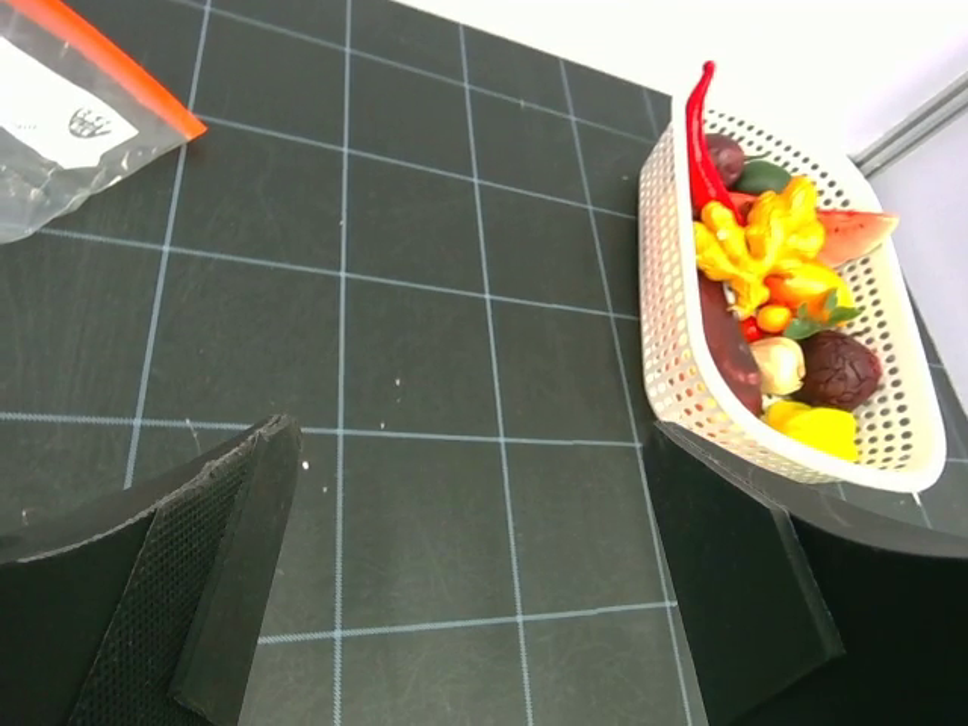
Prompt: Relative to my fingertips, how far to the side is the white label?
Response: left by 0.242 metres

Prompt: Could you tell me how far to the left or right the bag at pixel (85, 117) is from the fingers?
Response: left by 0.228 metres

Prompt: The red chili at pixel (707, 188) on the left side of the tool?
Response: no

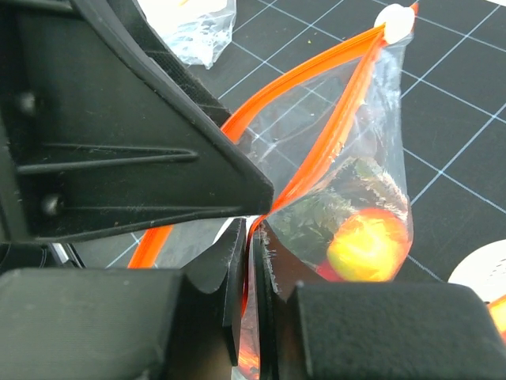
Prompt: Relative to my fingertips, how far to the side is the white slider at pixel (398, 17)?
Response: right by 0.071 metres

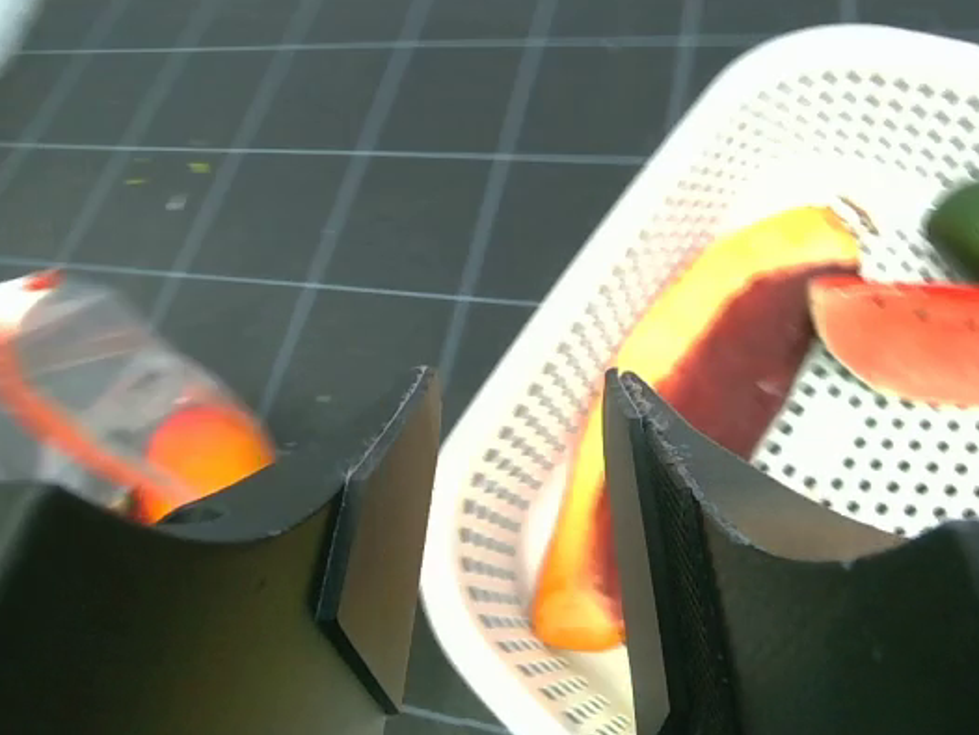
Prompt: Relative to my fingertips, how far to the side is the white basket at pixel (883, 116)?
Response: right by 0.186 metres

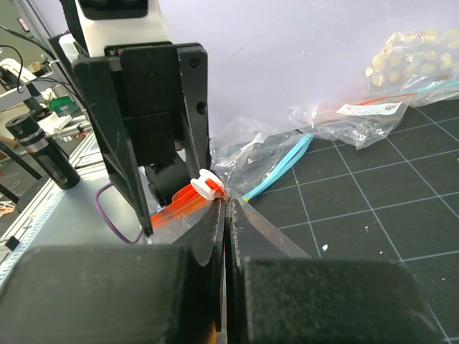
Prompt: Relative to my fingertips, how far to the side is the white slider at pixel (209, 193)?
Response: left by 0.008 metres

